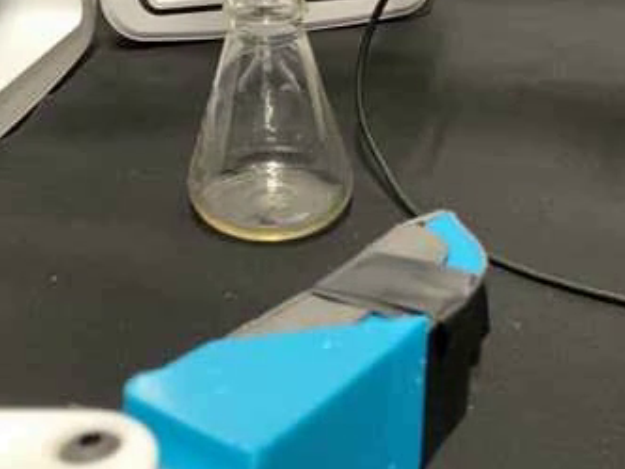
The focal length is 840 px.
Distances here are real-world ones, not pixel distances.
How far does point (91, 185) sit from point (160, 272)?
0.090 m
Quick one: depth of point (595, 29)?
0.647 m
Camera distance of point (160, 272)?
0.372 m
